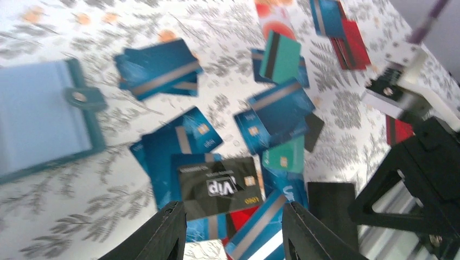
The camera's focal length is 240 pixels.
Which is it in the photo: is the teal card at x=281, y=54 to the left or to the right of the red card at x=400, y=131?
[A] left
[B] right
A
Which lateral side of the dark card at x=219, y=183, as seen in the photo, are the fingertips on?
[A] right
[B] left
A
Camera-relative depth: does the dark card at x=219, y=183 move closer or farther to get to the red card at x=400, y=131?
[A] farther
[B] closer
A
